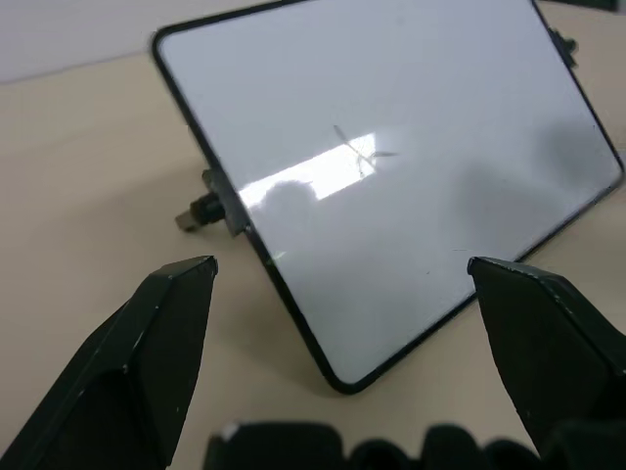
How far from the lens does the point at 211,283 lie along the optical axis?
10.3cm

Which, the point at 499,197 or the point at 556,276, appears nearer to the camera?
the point at 556,276

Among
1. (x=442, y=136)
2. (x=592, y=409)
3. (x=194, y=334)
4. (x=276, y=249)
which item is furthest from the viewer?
(x=442, y=136)

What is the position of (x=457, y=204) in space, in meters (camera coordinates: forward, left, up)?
(0.230, -0.086, 0.020)

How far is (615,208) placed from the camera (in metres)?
0.282

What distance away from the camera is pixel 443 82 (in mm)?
242

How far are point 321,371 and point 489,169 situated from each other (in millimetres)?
165

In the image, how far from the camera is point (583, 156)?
0.940 feet

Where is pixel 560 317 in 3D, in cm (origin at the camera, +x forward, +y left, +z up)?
(6.9, -4.5, -1.4)

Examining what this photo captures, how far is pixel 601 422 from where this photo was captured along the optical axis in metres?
0.061

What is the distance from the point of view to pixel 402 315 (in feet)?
0.662

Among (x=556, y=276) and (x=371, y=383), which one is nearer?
(x=556, y=276)

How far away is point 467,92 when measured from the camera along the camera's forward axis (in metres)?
0.249

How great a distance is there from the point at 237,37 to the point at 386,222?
0.124m

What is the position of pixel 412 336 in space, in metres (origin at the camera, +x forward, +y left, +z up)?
(0.202, -0.052, -0.052)

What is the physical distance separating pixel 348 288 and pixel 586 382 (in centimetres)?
13.3

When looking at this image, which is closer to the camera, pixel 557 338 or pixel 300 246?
pixel 557 338

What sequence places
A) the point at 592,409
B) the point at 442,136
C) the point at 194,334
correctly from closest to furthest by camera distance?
the point at 592,409, the point at 194,334, the point at 442,136

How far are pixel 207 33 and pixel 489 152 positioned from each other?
7.15 inches

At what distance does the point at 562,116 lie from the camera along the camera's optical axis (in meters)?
0.282

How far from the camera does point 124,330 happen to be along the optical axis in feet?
0.210

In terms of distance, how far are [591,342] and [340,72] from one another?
0.191 metres
